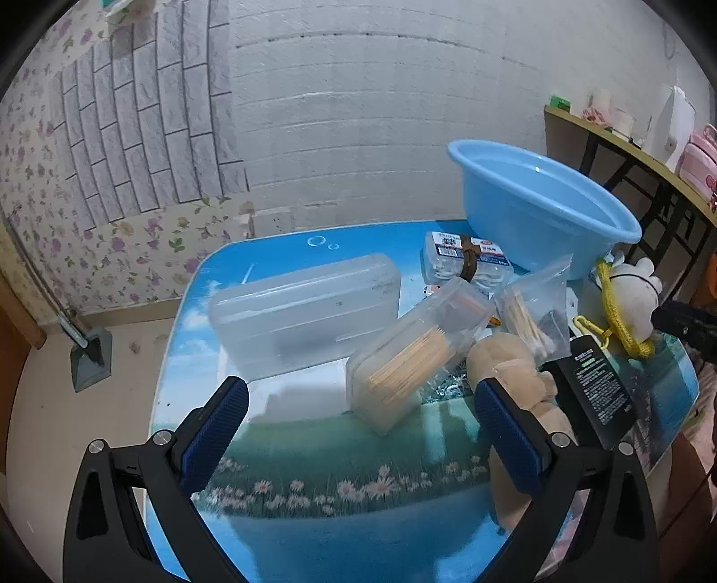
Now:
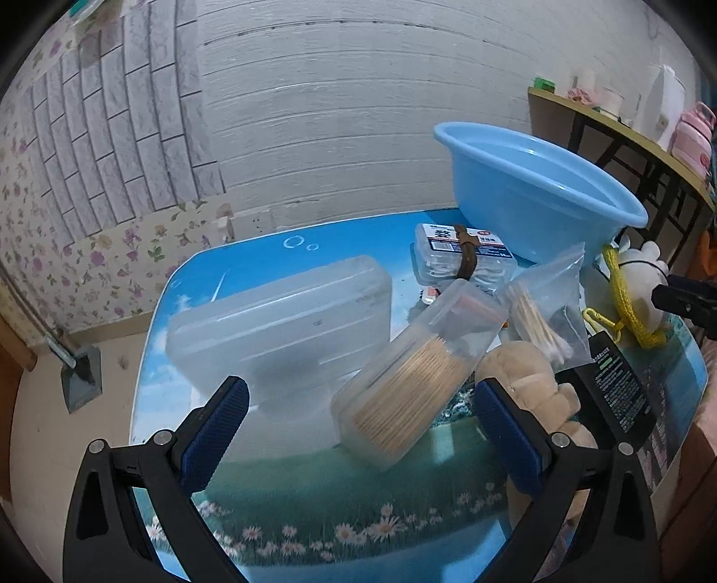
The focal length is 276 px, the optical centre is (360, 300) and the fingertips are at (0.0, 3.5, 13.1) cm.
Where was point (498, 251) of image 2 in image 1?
[497, 259]
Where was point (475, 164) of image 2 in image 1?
[482, 181]
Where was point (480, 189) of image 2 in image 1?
[487, 204]
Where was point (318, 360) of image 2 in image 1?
[336, 337]
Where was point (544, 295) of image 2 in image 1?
[533, 298]
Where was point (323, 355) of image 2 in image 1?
[340, 333]
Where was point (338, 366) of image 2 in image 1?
[352, 343]
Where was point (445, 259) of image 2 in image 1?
[449, 263]
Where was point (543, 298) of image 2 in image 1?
[532, 300]
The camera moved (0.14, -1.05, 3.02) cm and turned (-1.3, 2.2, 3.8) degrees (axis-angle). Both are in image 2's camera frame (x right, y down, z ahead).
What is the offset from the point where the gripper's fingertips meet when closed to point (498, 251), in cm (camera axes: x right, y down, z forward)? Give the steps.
Same point in image 1: (497, 259)
Lens distortion: noticeable, but triangulation still works here
With the camera's turn undone = (497, 259) rotated by (1.3, -2.2, -3.8) degrees = (481, 245)
Shift in x = 481 - 498 = -17 px
Pixels from centre = 481 - 360 = 121 px
Depth = (focal length * move right - pixels from centre * move ahead) / shift = (276 * 0.14 - 121 * 3.02) / (-17) = (38.64 - 365.42) / (-17) = -326.78 / (-17) = 19.2 cm
Right of the camera ~ 10.7 cm
Down from the camera ~ -3.8 cm
From the fingertips = (right, down, depth) - fingertips = (10.7, -3.8, 19.2) - (0.0, 3.5, 13.1) = (10.7, -7.3, 6.1) cm
Is that point where the fingertips would close? no
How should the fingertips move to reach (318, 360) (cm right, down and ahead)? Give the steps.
Same point in image 1: (336, 337)
Lens distortion: small
With the camera's turn undone = (336, 337) rotated by (1.3, -2.2, -3.8) degrees = (328, 333)
Shift in y = 333 - 360 = -27 px
Pixels from centre = 333 - 300 = 33 px
Depth = (focal length * move down - pixels from centre * move ahead) / shift = (276 * (-1.05) - 33 * 3.02) / (-27) = (-289.8 - 99.66) / (-27) = -389.46 / (-27) = 14.4 cm
Right of the camera = (x - centre x) * depth / focal length = (318 - 360) * 14.4 / 276 = -2.2 cm
Down from the camera = (y - centre y) * depth / focal length = (360 - 300) * 14.4 / 276 = 3.1 cm
From the fingertips = (right, down, depth) - fingertips = (-2.2, 3.1, 14.4) - (0.0, 3.5, 13.1) = (-2.2, -0.4, 1.3) cm
Is that point where the fingertips would close? maybe
